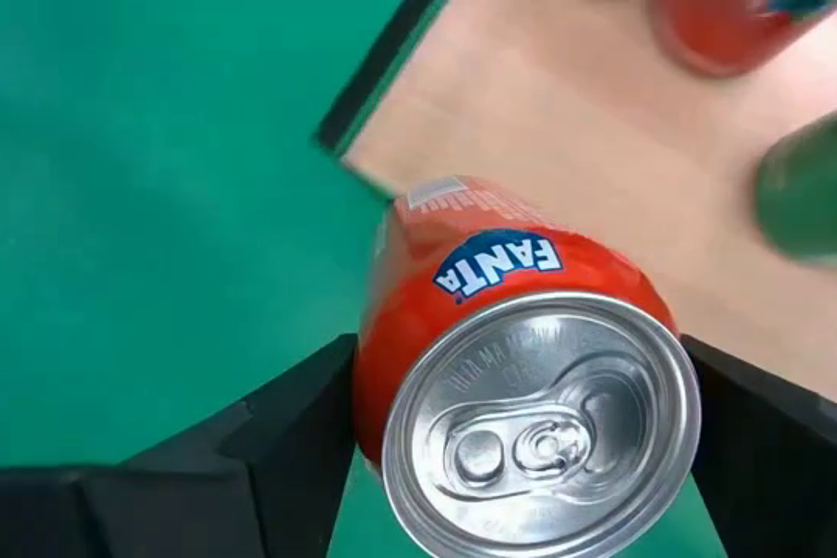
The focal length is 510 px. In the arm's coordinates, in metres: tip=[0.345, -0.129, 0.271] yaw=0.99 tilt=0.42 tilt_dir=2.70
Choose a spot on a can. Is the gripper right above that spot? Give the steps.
Can: pixel (518, 386)
Where the gripper would land: (526, 360)
Error right in the image: about -0.002 m
Error up in the image: about 0.000 m
Image right, in the arm's axes = (cos(yaw), sin(yaw)) = (cos(0.99), sin(0.99)) = (0.549, 0.836)
Image up, in the arm's axes = (-sin(yaw), cos(yaw)) = (-0.836, 0.549)
Move = error right * image right + error up * image up = -0.002 * (0.549, 0.836) + 0.000 * (-0.836, 0.549) = (-0.001, -0.002) m
Target = tip + move = (0.345, -0.129) + (-0.001, -0.002) = (0.344, -0.131) m
Length of the move = sqrt((-0.001)^2 + (-0.002)^2) = 0.002 m
Lined up (within 0.02 m)? 0.002 < 0.02, so yes
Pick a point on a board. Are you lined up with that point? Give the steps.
Board: pixel (606, 140)
Where the gripper would land: (526, 360)
Error right in the image: about 0.042 m
Error up in the image: about 0.089 m
Image right, in the arm's axes = (cos(yaw), sin(yaw)) = (cos(0.99), sin(0.99)) = (0.549, 0.836)
Image up, in the arm's axes = (-sin(yaw), cos(yaw)) = (-0.836, 0.549)
Move = error right * image right + error up * image up = 0.042 * (0.549, 0.836) + 0.089 * (-0.836, 0.549) = (-0.051, 0.084) m
Target = tip + move = (0.345, -0.129) + (-0.051, 0.084) = (0.294, -0.045) m
Length of the move = sqrt((-0.051)^2 + 0.084^2) = 0.098 m
Lined up (within 0.02 m)? 0.098 >= 0.02, so no
